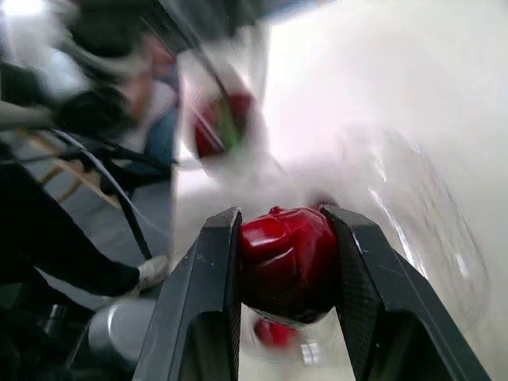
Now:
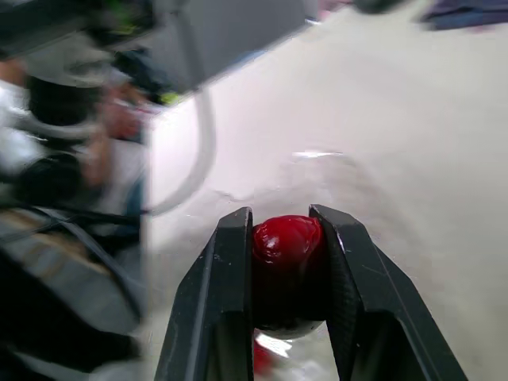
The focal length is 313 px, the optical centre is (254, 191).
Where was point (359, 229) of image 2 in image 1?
on the gripper
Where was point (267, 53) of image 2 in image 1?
[320, 7]
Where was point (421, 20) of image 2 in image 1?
out of view
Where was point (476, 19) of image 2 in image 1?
out of view
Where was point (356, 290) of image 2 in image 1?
on the gripper
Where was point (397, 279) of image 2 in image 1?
on the gripper
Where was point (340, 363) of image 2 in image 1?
on the gripper
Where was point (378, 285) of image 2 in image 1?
on the gripper
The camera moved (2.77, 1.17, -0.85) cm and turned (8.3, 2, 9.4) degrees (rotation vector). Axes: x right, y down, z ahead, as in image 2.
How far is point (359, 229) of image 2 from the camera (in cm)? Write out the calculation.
Same point in image 1: it moves with the camera, so can't triangulate
Estimated depth ≈ 7.5 cm
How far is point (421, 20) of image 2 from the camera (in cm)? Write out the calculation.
Same point in image 1: out of view, so can't triangulate
Estimated depth ≈ 47.4 cm
